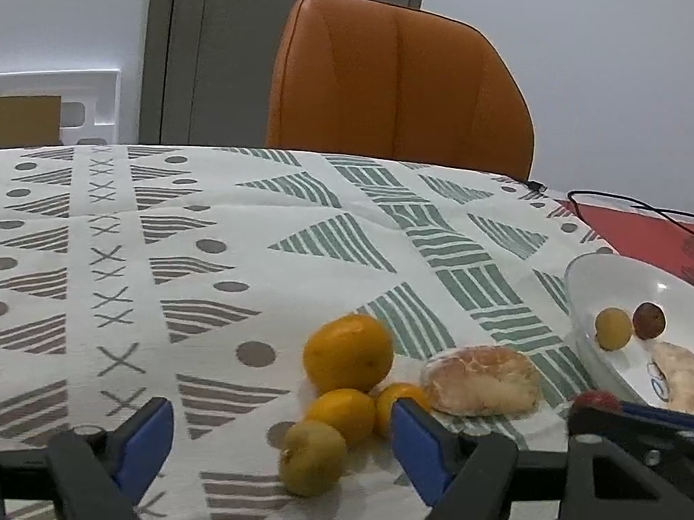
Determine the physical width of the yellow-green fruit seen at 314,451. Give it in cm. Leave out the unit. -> 2
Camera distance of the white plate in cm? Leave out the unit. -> 30
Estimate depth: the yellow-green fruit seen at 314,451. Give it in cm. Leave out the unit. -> 17
